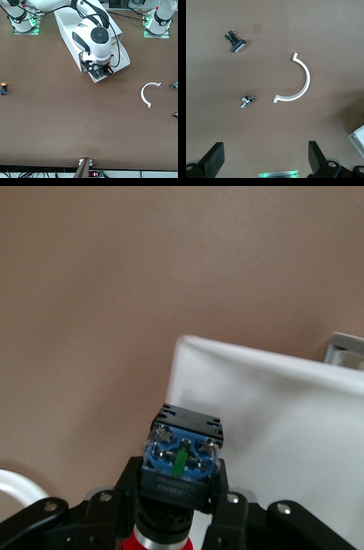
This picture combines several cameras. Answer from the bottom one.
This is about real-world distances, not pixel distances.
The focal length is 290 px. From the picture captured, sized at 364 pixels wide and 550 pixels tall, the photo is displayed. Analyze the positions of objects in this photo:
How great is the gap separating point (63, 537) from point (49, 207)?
1.095 feet

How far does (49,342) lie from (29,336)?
25mm

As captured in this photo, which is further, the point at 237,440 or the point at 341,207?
the point at 341,207

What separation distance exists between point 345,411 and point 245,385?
76mm

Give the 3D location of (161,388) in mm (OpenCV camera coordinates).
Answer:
(-24, 24, 360)

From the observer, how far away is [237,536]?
88mm

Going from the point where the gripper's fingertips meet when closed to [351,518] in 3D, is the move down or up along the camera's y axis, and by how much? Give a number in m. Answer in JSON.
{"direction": "down", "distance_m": 0.081}

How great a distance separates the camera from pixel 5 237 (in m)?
0.336

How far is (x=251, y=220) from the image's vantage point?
0.301 metres

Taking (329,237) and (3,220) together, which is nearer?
(329,237)

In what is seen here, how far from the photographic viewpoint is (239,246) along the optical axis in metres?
0.308

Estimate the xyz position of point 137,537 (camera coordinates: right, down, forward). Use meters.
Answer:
(-0.022, 0.085, 0.147)

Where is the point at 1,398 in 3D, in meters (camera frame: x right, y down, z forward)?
(-0.232, 0.040, 0.389)

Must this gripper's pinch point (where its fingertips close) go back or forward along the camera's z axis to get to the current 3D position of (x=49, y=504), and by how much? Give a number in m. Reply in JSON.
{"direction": "back", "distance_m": 0.052}

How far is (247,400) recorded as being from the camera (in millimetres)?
240

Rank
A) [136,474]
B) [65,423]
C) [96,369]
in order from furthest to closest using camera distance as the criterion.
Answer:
[65,423] > [96,369] > [136,474]

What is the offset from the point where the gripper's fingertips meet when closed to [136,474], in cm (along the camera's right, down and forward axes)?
(-2.0, -0.9, -2.2)

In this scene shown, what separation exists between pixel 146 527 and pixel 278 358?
0.549 ft

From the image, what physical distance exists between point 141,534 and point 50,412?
284 millimetres

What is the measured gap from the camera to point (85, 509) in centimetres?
11.8

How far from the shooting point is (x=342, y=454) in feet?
0.761

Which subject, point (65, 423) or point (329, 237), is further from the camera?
point (65, 423)

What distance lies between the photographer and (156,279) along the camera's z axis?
32.8cm

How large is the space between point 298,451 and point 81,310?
0.906 feet

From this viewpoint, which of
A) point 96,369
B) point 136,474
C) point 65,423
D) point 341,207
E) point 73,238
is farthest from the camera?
point 65,423

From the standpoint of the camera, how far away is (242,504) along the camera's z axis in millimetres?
112

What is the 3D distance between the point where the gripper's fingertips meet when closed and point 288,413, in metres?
0.114
